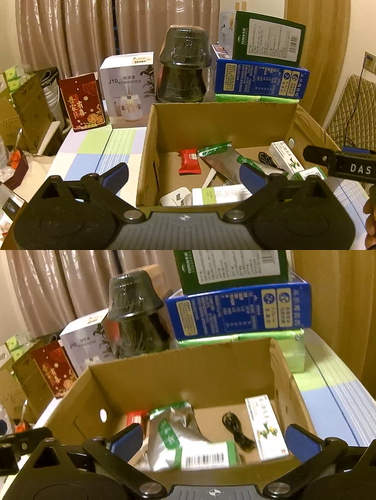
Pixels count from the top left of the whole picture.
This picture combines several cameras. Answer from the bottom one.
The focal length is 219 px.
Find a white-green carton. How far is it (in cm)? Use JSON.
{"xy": [266, 428], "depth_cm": 30.8}
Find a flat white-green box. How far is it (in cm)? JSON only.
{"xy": [206, 455], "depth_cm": 18.2}
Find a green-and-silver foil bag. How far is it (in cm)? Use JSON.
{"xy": [171, 434], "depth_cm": 27.4}
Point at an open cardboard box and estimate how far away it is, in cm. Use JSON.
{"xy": [186, 375], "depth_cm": 36.6}
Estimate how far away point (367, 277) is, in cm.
53.3
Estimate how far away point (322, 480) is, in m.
0.056
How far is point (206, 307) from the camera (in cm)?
40.6
